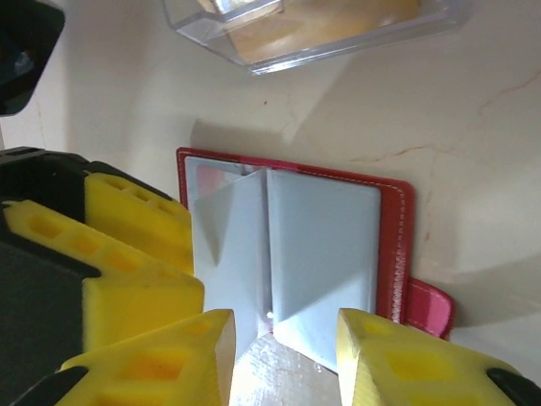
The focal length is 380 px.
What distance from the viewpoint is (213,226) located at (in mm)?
165

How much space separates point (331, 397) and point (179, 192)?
155 mm

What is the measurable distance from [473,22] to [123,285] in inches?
5.24

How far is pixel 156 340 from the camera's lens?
75 millimetres

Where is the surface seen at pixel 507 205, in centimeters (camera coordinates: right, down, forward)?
(7.9, 0.1, 12.2)

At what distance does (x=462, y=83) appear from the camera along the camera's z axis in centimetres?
12.3

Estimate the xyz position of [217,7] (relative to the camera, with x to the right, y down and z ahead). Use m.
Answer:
(-0.022, -0.081, 0.153)

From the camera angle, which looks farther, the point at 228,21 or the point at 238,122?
the point at 238,122

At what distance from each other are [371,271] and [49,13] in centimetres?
15.3

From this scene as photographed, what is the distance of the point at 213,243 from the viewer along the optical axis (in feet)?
0.545

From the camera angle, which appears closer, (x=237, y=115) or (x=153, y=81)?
(x=237, y=115)

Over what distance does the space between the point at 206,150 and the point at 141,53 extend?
0.093m

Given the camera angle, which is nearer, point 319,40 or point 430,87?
point 430,87

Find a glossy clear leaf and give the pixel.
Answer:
(323,260)

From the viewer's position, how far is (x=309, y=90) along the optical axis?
16.8 cm

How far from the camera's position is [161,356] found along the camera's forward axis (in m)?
0.073

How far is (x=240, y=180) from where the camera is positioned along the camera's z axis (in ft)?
0.578

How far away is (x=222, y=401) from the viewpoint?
7.9 centimetres
